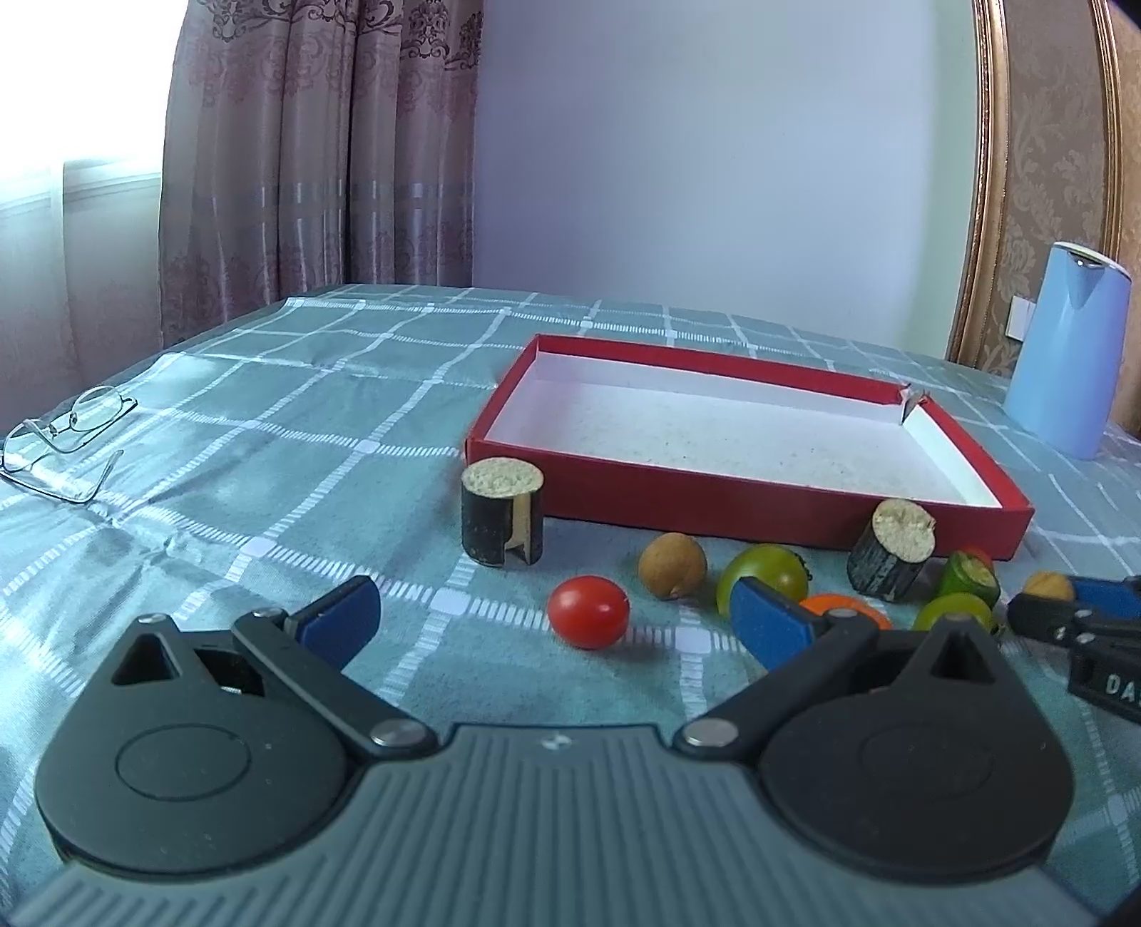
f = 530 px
[request] 0.011 meters of clearance, enough for the red tomato? Write 1 for yes and 0 for no.
[reply] 0
[request] For this image, determine the depth of the red tomato. Give it in m. Number only.
[reply] 0.170
[request] Straight-line distance, the brown longan at (669, 567) to the red box at (742, 499)? Give it in m. Number only.
[reply] 0.053
